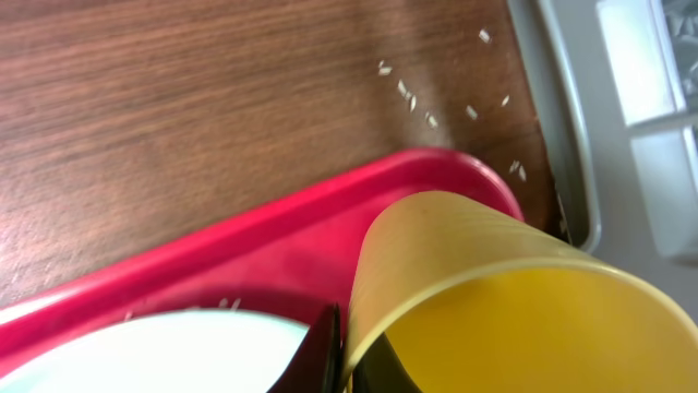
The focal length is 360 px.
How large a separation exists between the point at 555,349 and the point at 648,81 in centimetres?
9.9

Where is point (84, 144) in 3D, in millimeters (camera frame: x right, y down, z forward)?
(-99, -20, 130)

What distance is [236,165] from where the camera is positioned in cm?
14.5

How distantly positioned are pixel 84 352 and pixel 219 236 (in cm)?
5.3

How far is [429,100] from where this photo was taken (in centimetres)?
17.0

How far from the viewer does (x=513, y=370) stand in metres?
0.11

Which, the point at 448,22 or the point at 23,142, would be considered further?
the point at 448,22

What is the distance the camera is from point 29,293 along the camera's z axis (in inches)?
4.88

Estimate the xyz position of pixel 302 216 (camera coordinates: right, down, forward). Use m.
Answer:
(-0.019, 0.007, 0.141)

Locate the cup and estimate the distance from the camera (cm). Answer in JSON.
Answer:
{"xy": [513, 306], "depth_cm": 12.2}

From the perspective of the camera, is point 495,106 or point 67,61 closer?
point 67,61

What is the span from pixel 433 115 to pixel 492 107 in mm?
34

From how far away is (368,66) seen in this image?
0.16 meters

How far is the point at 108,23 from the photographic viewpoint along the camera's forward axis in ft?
0.44

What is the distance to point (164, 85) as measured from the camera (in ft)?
0.46

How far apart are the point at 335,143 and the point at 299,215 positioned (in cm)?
3.8

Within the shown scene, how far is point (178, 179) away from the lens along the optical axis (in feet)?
0.46

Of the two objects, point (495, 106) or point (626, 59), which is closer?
point (626, 59)
